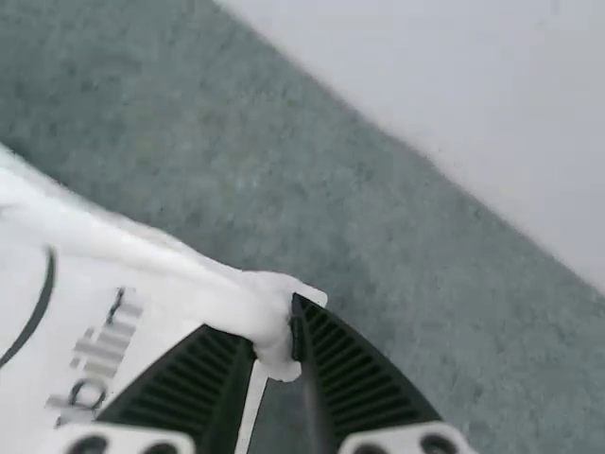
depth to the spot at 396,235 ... 0.284 metres
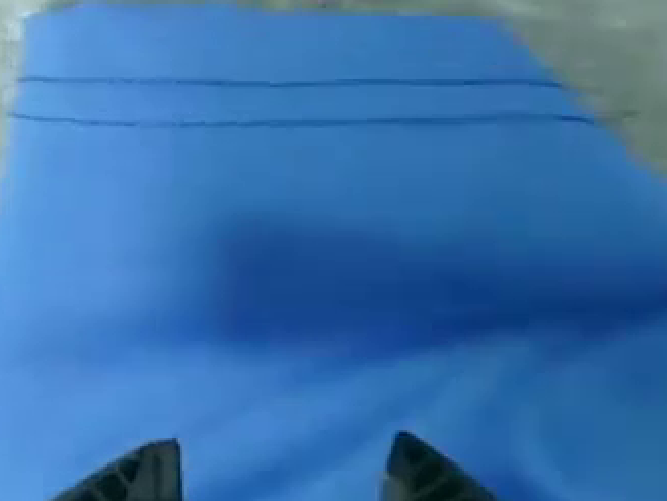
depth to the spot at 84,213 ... 0.158 metres
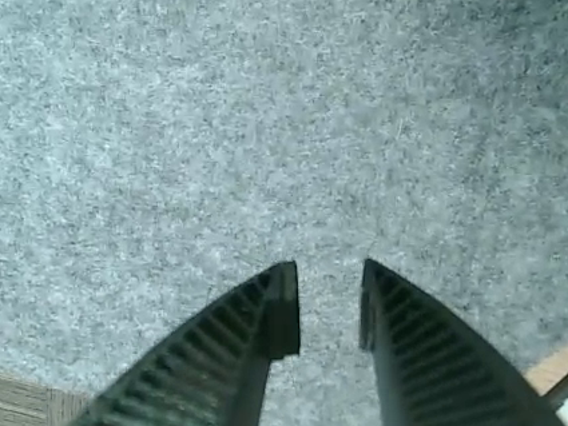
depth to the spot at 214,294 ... 0.266 metres
